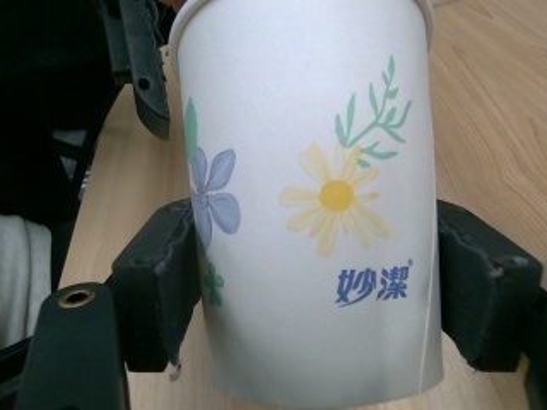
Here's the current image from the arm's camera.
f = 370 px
Operator: Locate the cup with one point.
Robot: <310, 197>
Operator: Say the depth of pixel <93, 199>.
Robot: 30.4 centimetres
